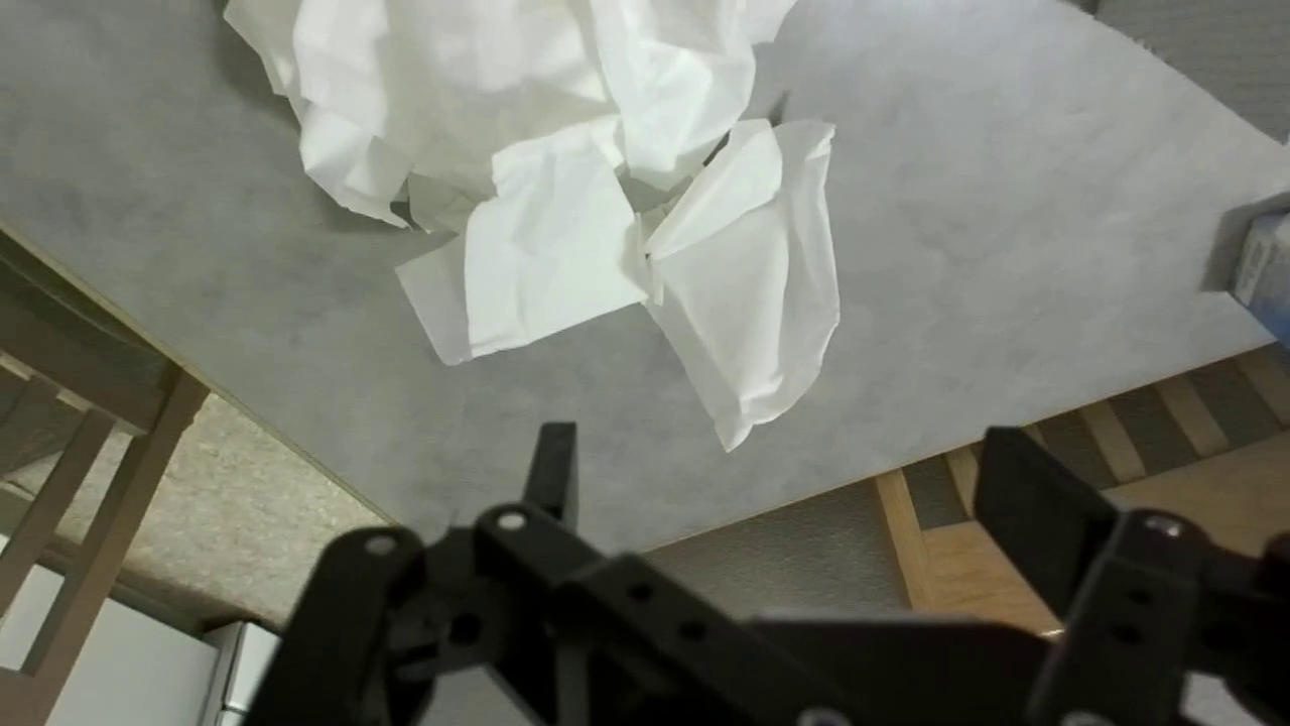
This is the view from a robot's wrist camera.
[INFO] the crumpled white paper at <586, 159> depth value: 29.1 cm
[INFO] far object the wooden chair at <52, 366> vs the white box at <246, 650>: the white box
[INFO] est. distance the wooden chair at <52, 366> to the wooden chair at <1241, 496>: 108.0 cm
